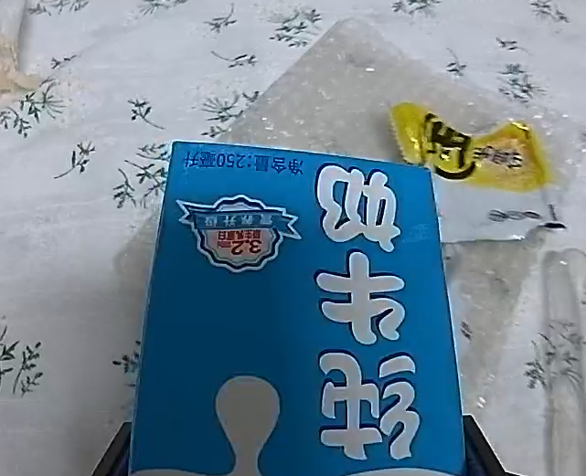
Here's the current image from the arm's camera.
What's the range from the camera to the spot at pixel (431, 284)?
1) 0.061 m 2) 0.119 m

2

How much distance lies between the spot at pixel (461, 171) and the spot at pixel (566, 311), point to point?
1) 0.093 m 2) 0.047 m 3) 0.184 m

1

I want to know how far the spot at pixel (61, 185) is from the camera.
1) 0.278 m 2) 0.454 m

1

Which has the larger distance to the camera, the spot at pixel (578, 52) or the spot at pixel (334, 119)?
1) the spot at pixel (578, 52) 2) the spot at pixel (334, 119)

1

